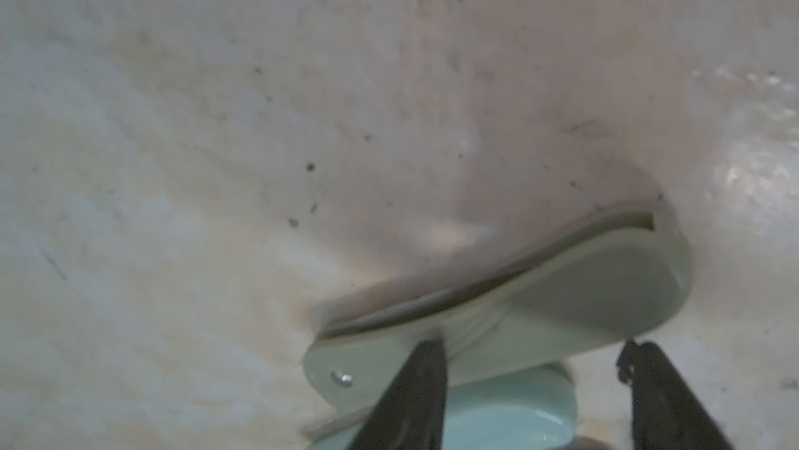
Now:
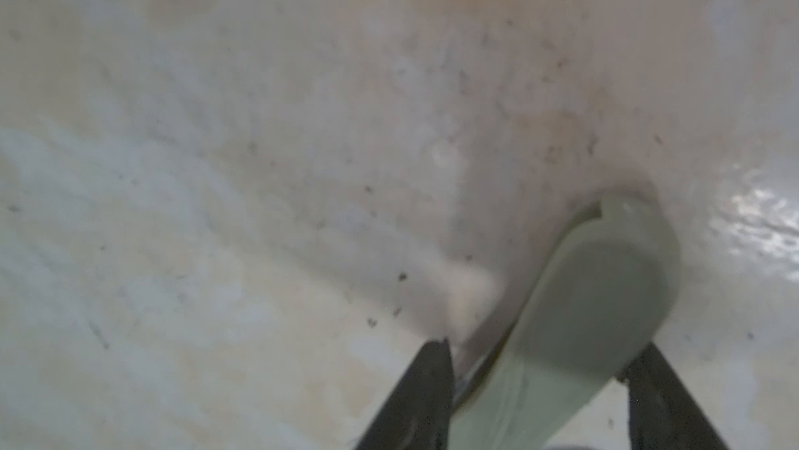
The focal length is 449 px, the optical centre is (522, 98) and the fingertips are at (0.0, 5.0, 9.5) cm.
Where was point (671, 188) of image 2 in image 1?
[548, 31]
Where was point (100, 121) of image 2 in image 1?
[1, 26]
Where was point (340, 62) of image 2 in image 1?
out of view
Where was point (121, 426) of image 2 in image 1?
[95, 362]
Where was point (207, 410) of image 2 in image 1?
[166, 337]
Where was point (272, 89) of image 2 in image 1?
out of view
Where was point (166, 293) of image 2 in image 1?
[102, 212]
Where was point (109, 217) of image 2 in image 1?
[34, 133]
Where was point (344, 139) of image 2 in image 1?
[224, 15]
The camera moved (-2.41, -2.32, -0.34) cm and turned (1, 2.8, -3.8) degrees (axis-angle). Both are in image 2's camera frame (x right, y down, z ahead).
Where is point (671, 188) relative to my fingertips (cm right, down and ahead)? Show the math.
Match in image 1: (548, 31)
Lens distortion: small
With the camera's turn undone = (548, 31) rotated by (-1, -2.8, 3.8) degrees = (530, 40)
Disparity in y = 40 - 188 = -148 px
Pixels from centre = 40 - 98 = -58 px
Depth = (focal length * move down - pixels from centre * move ahead) / disparity = (449 * (-2.32) - (-58) * (-0.34)) / (-148) = (-1041.68 - 19.72) / (-148) = -1061.4 / (-148) = 7.2 cm
Right of the camera = (x - centre x) * depth / focal length = (671 - 522) * 7.2 / 449 = 2.4 cm
Down from the camera = (y - centre y) * depth / focal length = (188 - 98) * 7.2 / 449 = 1.4 cm
From the fingertips = (right, down, depth) - fingertips = (2.4, 1.4, 7.2) - (0.0, 5.0, 9.5) = (2.4, -3.6, -2.3) cm
Would the fingertips close on that exact spot? no
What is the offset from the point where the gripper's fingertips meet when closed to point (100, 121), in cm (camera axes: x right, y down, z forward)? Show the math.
Match in image 1: (1, 26)
Lens distortion: small
With the camera's turn undone = (1, 26) rotated by (-1, -2.8, 3.8) degrees = (-45, -7)
Disparity in x = -45 - 100 = -145 px
Pixels from centre = -45 - 522 = -567 px
Depth = (focal length * move right - pixels from centre * move ahead) / disparity = (449 * (-2.41) - (-567) * (-0.34)) / (-145) = (-1082.09 - 192.78) / (-145) = -1274.87 / (-145) = 8.8 cm
Right of the camera = (x - centre x) * depth / focal length = (100 - 522) * 8.8 / 449 = -8.3 cm
Down from the camera = (y - centre y) * depth / focal length = (121 - 98) * 8.8 / 449 = 0.5 cm
From the fingertips = (right, down, depth) - fingertips = (-8.3, 0.5, 8.8) - (0.0, 5.0, 9.5) = (-8.3, -4.5, -0.7) cm
Would the fingertips close on that exact spot? no
